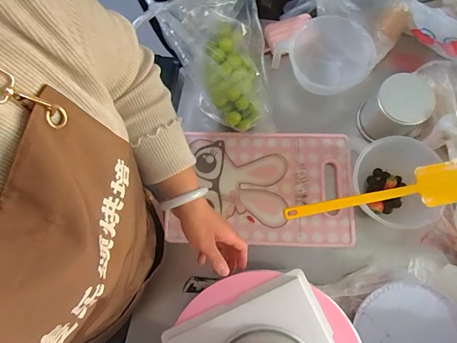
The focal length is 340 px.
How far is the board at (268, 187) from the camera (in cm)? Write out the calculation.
Edges: (196, 174), (352, 176)
True span ≈ 30.4 cm
Apparent span = √((352 - 196)² + (176 - 174)²) = 156 px
Distance from the camera = focal length · true span / apparent span = 340 · 30.4 / 156 = 66.3 cm
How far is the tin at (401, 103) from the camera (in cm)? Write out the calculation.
Edges: (359, 108), (434, 108)
True span ≈ 14.6 cm
Apparent span = 434 - 359 = 75 px
Distance from the camera = focal length · true span / apparent span = 340 · 14.6 / 75 = 66.2 cm
